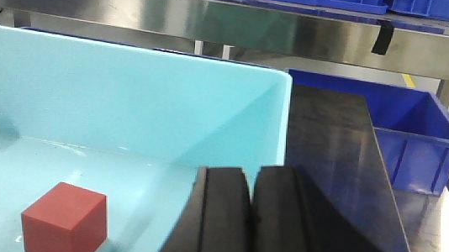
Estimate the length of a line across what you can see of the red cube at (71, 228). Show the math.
Real span ≈ 5.5 cm
Edges: (22, 212), (105, 240)
Span in the image = √((105 - 22)² + (240 - 212)²) = 88 px
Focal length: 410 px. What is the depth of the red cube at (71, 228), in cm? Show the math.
Distance = focal length × real span / span in the image = 410 × 5.5 / 88 = 25.6 cm
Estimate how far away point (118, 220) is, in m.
0.292
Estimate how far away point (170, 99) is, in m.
0.341
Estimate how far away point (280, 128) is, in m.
0.262
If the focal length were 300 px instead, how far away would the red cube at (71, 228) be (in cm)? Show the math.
Distance = focal length × real span / span in the image = 300 × 5.5 / 88 = 18.8 cm
